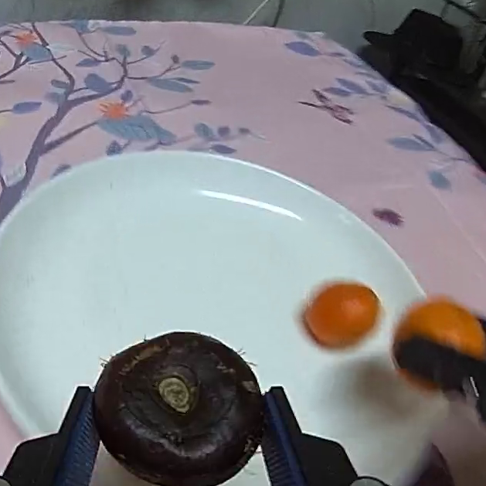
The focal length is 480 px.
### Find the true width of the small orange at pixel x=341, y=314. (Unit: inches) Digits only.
1.7

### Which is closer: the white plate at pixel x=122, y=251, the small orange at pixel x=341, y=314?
small orange

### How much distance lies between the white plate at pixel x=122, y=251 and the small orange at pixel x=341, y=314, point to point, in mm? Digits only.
133

